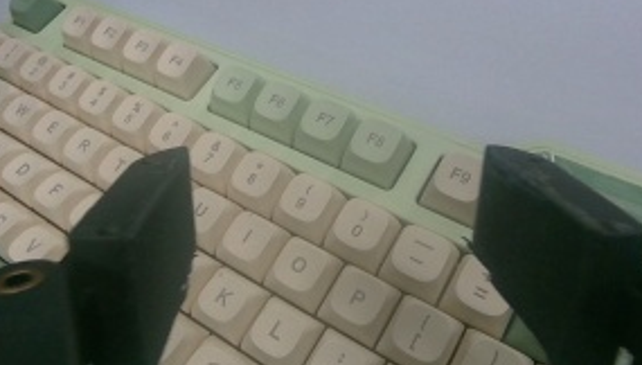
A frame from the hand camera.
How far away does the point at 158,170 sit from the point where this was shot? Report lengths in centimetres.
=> 8.7 centimetres.
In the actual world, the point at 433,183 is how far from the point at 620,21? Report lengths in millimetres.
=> About 153 millimetres.
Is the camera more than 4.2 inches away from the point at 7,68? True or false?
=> True.
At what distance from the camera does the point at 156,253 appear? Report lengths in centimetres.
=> I'd say 7.6 centimetres.
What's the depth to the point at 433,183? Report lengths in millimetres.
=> It's 146 millimetres away.
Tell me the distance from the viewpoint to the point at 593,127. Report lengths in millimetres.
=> I'd estimate 199 millimetres.
